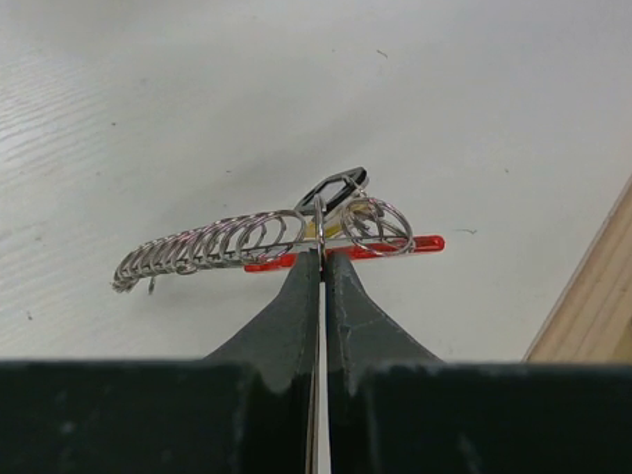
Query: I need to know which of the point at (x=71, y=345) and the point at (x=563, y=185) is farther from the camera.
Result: The point at (x=563, y=185) is further away.
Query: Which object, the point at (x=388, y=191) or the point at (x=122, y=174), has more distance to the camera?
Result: The point at (x=388, y=191) is further away.
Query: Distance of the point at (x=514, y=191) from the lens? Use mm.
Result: 394 mm or so.
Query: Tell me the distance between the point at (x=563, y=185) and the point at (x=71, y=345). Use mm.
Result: Estimated: 354 mm.
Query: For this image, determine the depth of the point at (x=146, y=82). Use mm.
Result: The camera is 308 mm from the point at (x=146, y=82).
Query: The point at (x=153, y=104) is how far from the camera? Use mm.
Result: Roughly 309 mm.
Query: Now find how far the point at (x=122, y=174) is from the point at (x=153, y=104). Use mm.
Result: approx 44 mm
